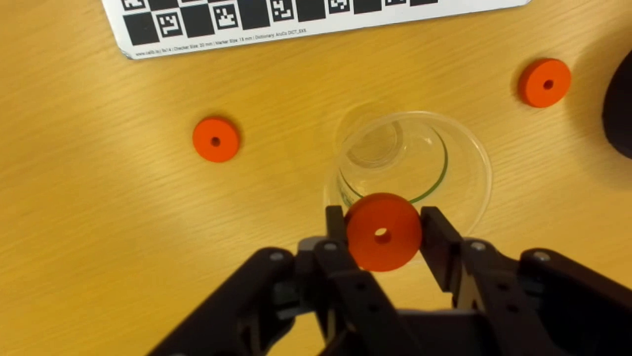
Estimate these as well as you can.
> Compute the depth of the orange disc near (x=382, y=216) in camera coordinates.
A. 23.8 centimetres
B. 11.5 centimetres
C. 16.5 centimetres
C.
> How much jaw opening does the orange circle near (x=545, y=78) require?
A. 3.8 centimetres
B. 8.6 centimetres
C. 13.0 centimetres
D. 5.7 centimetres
A.
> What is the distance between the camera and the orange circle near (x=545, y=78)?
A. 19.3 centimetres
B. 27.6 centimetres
B.
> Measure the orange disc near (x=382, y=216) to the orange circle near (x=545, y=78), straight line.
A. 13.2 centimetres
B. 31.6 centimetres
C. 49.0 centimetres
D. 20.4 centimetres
D.
